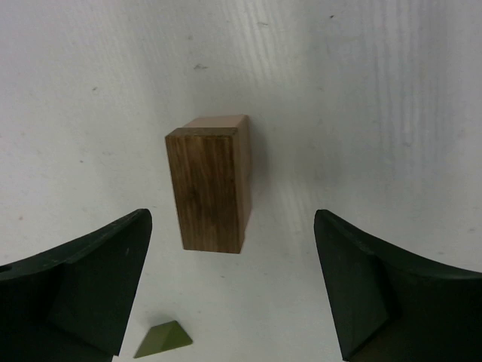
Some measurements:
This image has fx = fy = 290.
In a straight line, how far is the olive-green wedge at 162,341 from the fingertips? around 13.0 centimeters
